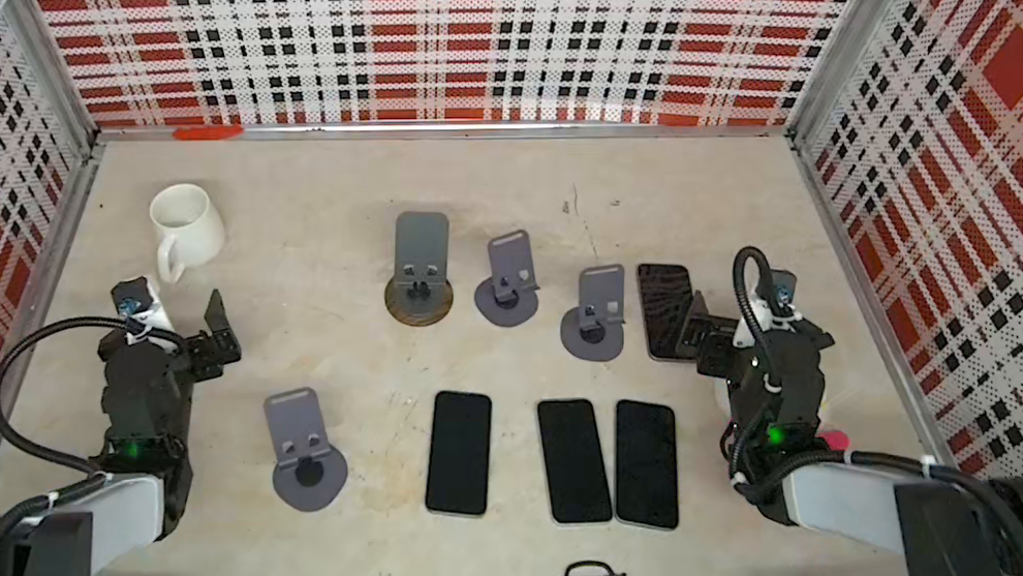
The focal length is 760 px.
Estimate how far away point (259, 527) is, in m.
0.841
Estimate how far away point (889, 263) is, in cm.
106.2
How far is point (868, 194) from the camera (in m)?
1.107
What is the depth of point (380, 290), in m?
1.045
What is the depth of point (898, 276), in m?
1.039
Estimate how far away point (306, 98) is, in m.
1.255
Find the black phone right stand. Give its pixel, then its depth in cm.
(646, 453), 88.9 cm
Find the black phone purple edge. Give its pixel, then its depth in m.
(577, 474), 0.875 m
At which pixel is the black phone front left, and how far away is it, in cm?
(457, 474), 87.6 cm
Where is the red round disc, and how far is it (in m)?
(193, 133), 1.298 m
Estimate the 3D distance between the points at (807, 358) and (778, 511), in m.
0.137
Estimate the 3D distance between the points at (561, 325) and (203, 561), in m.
0.517
